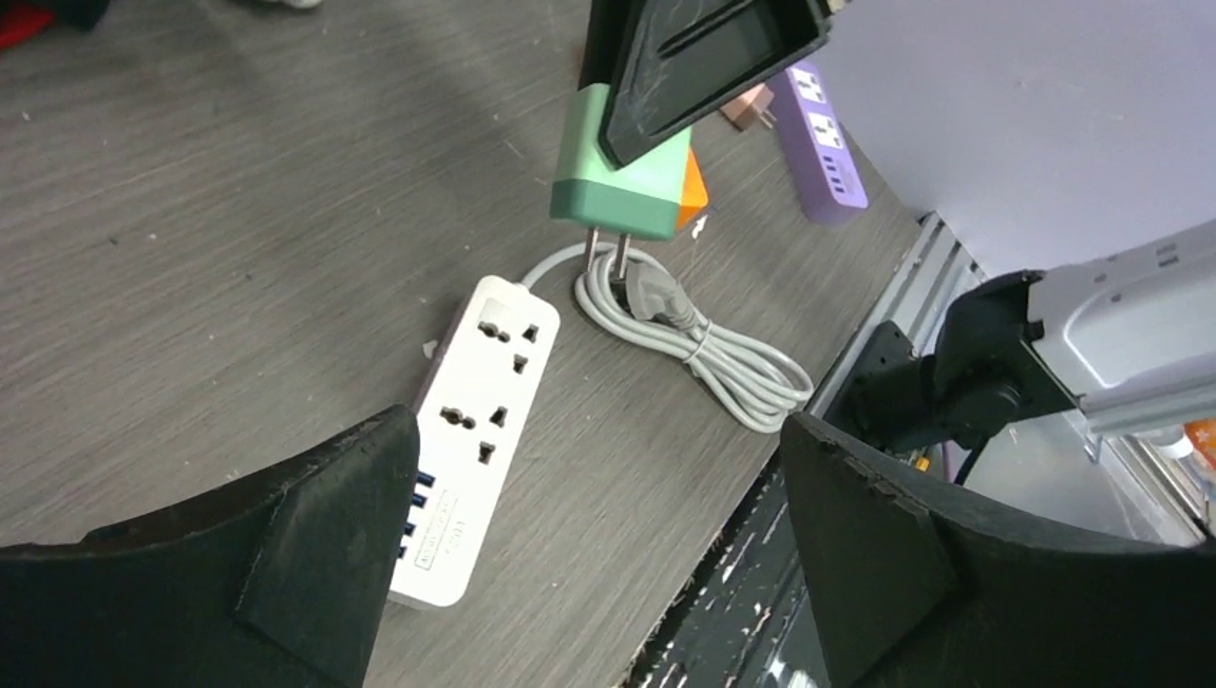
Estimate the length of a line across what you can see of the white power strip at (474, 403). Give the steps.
Real size ~ 16.1 cm
Endpoints: (403, 602), (517, 284)
Size in the image = sqrt((517 - 403)**2 + (602 - 284)**2) = 338 px
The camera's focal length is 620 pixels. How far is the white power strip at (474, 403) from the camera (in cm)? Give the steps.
Distance = focal length * real size / size in the image = 620 * 16.1 / 338 = 29.5 cm
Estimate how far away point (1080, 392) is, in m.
0.348
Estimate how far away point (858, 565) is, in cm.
10.3
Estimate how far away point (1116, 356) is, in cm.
33.0
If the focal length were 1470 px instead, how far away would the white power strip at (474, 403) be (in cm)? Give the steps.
Distance = focal length * real size / size in the image = 1470 * 16.1 / 338 = 70.0 cm
